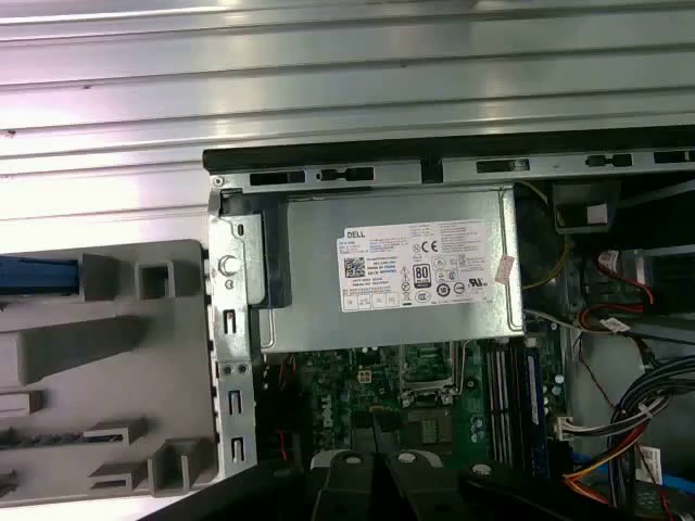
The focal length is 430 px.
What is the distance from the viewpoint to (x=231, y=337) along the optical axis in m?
0.204

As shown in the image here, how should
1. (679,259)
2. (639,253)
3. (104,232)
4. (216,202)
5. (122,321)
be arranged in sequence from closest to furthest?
(216,202)
(679,259)
(639,253)
(122,321)
(104,232)

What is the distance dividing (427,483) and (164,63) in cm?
40.8

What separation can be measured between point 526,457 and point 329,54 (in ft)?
1.265

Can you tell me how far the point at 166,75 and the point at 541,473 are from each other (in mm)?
467

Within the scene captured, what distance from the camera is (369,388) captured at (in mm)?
356

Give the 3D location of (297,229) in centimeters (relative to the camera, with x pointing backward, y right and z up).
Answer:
(-21.9, -2.4, 1.8)

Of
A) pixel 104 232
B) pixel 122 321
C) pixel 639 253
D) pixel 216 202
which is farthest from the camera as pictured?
pixel 104 232

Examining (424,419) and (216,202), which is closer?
(216,202)

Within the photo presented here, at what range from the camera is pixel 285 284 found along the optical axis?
0.707 feet

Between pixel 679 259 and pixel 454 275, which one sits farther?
pixel 679 259

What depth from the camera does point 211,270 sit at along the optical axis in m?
0.205

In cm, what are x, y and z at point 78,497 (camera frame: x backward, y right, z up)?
(-36.3, -22.7, -19.8)

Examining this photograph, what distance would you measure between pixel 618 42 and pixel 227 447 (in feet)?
1.533

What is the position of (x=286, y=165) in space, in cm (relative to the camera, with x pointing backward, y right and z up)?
(-20.9, -2.9, 4.8)

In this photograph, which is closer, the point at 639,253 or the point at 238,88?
the point at 639,253

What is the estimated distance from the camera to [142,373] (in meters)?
0.363

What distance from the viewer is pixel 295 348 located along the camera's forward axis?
218mm

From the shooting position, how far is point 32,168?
0.378 m

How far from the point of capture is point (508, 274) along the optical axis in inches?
8.71

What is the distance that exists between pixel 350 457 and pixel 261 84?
350 millimetres

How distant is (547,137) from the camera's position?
211 millimetres

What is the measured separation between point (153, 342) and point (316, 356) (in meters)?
0.140
